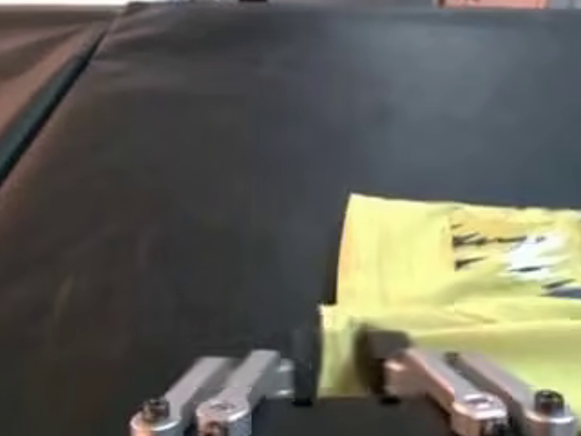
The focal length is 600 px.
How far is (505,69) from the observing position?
1.517ft

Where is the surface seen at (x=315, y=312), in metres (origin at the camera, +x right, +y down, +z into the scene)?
(0.012, 0.043, 0.272)

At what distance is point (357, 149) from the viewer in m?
0.38

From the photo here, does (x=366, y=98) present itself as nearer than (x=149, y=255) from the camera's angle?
No

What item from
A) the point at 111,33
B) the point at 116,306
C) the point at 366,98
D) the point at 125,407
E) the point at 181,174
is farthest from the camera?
the point at 111,33

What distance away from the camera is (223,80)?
447 millimetres

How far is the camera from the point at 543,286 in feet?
0.85

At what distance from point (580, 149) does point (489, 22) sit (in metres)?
0.20

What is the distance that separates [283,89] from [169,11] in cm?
18.5

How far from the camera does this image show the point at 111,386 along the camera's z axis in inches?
9.54

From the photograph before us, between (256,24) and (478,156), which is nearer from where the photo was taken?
(478,156)

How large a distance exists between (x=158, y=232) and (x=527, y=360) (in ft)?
0.62

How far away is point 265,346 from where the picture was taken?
25.7 centimetres

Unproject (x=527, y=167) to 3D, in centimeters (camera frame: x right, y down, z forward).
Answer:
(14.6, -3.1, 36.1)

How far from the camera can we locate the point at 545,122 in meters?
0.40

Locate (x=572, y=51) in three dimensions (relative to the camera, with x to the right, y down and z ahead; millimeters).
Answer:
(237, -139, 485)

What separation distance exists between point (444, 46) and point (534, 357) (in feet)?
1.06

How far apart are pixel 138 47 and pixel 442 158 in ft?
0.90

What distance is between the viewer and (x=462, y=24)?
20.73 inches

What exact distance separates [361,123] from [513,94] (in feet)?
0.40

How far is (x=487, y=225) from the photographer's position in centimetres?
29.0

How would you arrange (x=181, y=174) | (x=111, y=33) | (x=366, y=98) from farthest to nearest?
1. (x=111, y=33)
2. (x=366, y=98)
3. (x=181, y=174)

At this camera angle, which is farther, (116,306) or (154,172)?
(154,172)
